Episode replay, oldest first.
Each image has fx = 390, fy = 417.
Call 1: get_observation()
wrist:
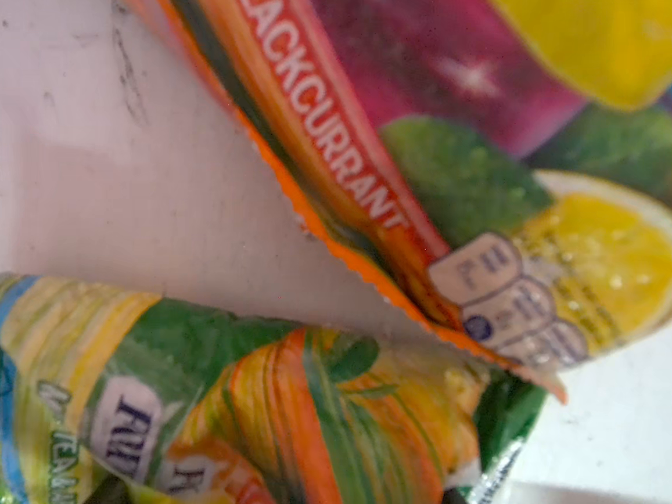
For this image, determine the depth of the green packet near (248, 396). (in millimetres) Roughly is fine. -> 65
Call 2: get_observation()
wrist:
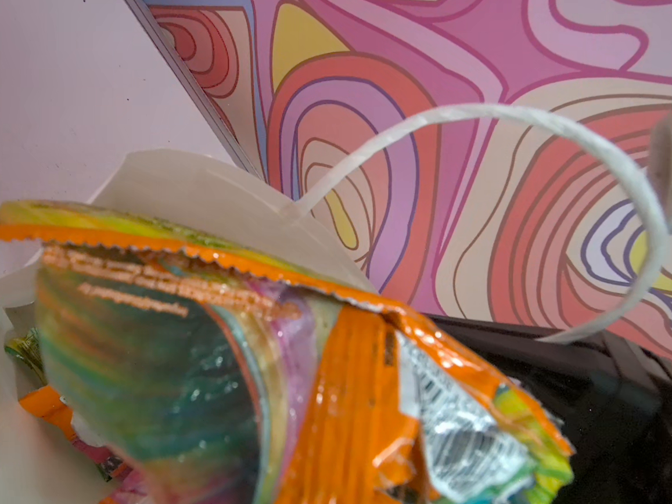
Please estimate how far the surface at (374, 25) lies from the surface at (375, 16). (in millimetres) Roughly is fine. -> 7
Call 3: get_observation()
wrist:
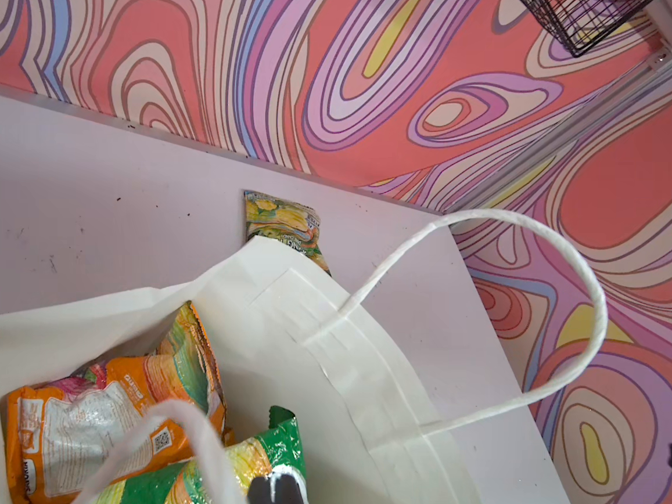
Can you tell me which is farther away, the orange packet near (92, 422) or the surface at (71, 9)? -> surface at (71, 9)
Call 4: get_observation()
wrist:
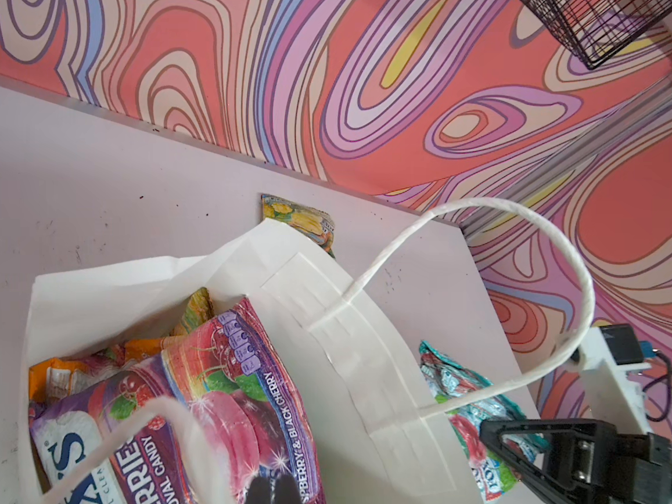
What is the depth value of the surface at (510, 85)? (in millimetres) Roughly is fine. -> 734
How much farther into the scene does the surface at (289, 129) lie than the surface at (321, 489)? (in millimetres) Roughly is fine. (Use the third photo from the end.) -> 471
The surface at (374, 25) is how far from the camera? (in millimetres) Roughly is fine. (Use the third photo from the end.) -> 421
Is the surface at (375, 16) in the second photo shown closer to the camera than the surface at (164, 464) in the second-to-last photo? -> No.
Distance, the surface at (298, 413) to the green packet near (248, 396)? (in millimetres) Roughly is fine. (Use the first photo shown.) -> 9
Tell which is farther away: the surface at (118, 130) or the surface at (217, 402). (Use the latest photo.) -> surface at (118, 130)
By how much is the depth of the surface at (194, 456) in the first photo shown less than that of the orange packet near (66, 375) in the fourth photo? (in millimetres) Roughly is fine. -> 141
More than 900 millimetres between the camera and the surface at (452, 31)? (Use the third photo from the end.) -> No.
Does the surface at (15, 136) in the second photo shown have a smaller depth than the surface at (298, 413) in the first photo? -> No.
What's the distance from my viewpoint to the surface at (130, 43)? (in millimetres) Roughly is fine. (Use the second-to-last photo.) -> 462
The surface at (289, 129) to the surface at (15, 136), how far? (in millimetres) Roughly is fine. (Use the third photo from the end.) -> 316
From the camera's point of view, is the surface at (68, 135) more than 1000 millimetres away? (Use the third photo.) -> No.
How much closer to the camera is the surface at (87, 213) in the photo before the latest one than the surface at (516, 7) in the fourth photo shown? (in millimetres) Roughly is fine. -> 216
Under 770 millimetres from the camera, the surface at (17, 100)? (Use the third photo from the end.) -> Yes.
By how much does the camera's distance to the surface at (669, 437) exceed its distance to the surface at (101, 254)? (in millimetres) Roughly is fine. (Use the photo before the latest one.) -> 316
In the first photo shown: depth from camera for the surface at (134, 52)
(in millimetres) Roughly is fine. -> 75
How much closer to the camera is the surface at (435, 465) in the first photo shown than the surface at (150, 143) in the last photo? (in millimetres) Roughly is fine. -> 454
